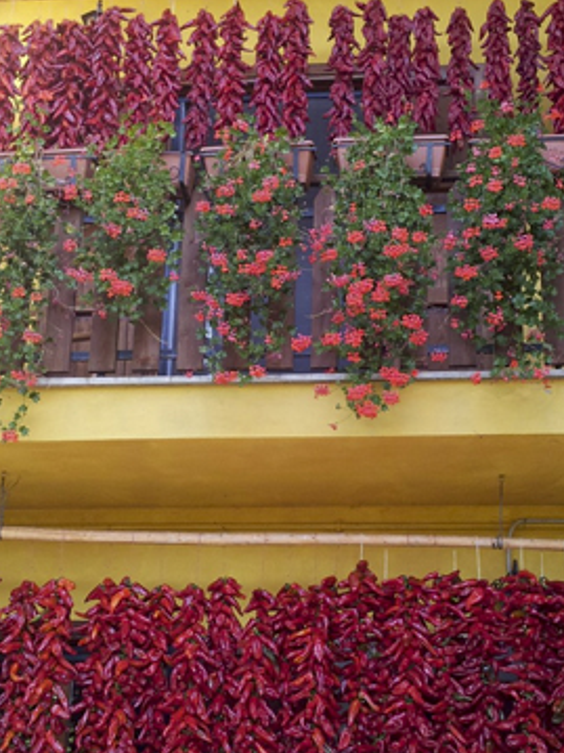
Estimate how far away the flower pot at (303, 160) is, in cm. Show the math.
Endpoints: (304, 139), (302, 186)
Physical span: about 28.0 cm
Span in pixels = sqrt((304 - 302)^2 + (186 - 139)^2) = 47 px
Focal length: about 1210 px
Distance = focal length * physical span / span in pixels = 1210 * 28.0 / 47 = 720.9 cm
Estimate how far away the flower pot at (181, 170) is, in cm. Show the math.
Endpoints: (175, 149), (188, 197)
Physical span: about 29.1 cm
Span in pixels = sqrt((188 - 175)^2 + (197 - 149)^2) = 50 px
Distance = focal length * physical span / span in pixels = 1210 * 29.1 / 50 = 704.2 cm
